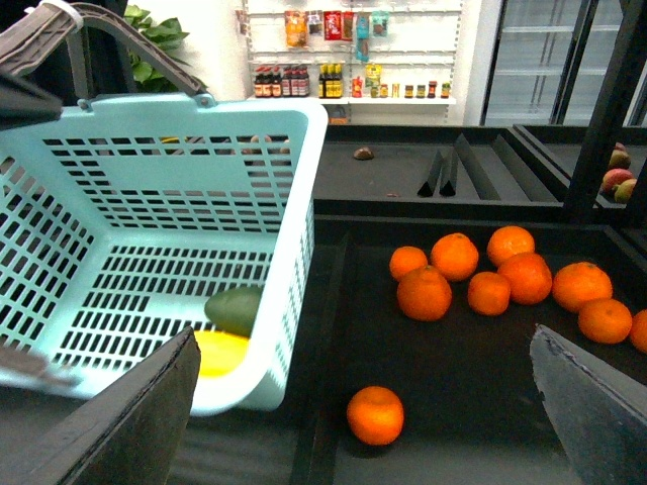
Between the surface at x=266, y=144 and the lone orange at x=375, y=414, the one lying at greater depth is the lone orange at x=375, y=414.
Along the camera's viewing axis, the surface at x=458, y=301 is 77 cm out.
From where the picture was taken, the surface at x=269, y=136 is about 40 cm away.
Comparing the surface at x=174, y=123 and the surface at x=65, y=24, the more distant object is the surface at x=174, y=123.
From the camera's viewpoint, the farther of the surface at x=194, y=89 and the surface at x=512, y=251 is the surface at x=512, y=251.
